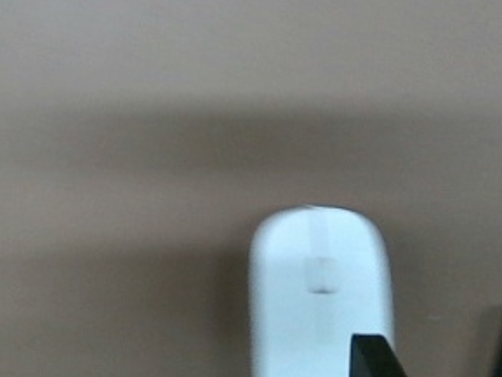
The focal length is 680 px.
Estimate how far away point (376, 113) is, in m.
0.308
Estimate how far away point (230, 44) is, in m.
0.301
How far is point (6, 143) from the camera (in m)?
0.306
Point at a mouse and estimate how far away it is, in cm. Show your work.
Position in the image: (318, 322)
Opposite edges: (251, 327), (394, 322)
Size in the image = sqrt((394 - 251)^2 + (327 - 322)^2) = 143 px
Physical size ≈ 6.9 cm
Distance = focal length * physical size / size in the image = 680 * 6.9 / 143 = 32.8 cm
